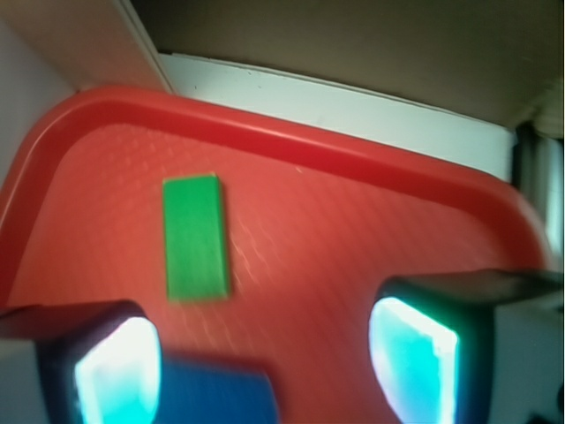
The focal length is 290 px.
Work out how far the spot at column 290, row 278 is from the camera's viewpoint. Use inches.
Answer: About 6.0 in
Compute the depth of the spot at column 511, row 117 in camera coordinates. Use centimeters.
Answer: About 16.1 cm
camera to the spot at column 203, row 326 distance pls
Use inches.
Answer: About 5.8 in
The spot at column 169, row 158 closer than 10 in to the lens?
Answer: Yes
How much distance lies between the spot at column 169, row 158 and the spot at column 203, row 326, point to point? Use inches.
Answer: About 3.7 in
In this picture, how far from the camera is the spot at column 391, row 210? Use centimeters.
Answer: About 15.7 cm
